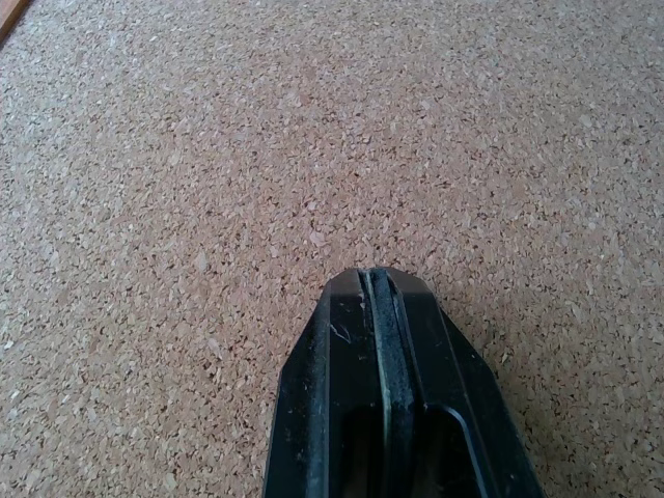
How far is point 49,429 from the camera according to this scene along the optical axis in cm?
10.1

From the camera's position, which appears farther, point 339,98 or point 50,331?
point 339,98

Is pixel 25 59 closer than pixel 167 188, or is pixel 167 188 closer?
pixel 167 188

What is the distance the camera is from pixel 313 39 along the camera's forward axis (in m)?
0.150

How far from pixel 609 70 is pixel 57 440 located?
193 millimetres

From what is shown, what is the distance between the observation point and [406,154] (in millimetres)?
126

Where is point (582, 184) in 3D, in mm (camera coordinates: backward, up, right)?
(-116, 19, 71)

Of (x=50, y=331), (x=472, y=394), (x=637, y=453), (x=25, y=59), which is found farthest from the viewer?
(x=25, y=59)

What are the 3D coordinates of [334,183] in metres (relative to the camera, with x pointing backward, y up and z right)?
(-0.124, 0.020, 0.001)

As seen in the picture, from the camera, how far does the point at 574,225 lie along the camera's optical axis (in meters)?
0.111

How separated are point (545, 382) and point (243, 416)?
7.2 centimetres

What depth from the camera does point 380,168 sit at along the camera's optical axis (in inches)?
4.90

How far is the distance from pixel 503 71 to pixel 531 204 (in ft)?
0.169

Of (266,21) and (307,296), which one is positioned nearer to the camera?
(307,296)

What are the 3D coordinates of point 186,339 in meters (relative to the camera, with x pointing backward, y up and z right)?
(-0.108, -0.024, -0.039)

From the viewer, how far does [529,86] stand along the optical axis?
132mm

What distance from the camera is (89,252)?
0.399 ft

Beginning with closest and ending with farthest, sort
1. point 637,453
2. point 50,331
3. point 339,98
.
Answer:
point 637,453 < point 50,331 < point 339,98

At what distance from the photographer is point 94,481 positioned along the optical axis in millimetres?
95

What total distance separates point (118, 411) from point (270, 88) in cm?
11.0

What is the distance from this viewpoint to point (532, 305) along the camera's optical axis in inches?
4.07

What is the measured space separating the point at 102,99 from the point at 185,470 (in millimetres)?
129

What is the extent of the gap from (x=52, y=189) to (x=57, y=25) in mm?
84
